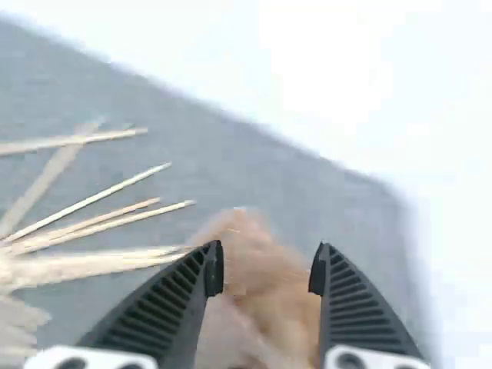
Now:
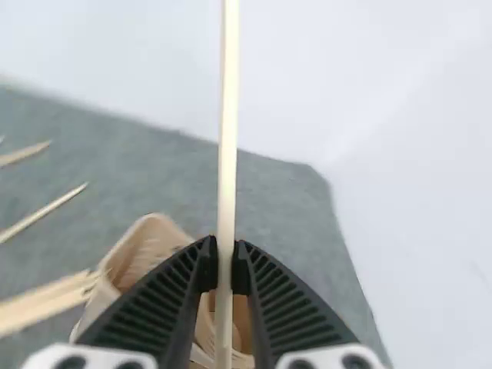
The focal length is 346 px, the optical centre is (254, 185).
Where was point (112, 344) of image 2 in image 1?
on the gripper
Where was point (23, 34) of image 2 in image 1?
out of view
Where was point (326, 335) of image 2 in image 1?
on the gripper
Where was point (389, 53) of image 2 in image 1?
out of view
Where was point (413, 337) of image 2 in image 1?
out of view
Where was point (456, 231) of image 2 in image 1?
out of view
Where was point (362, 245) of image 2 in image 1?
[432, 268]
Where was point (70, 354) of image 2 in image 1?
on the gripper
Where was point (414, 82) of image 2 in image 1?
out of view
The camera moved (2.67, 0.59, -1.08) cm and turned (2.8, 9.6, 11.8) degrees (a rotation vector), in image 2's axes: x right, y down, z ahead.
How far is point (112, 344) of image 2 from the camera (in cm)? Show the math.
Same point in image 1: it moves with the camera, so can't triangulate
Depth ≈ 7.8 cm
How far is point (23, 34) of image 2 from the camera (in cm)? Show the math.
Same point in image 1: out of view, so can't triangulate
Depth ≈ 42.1 cm
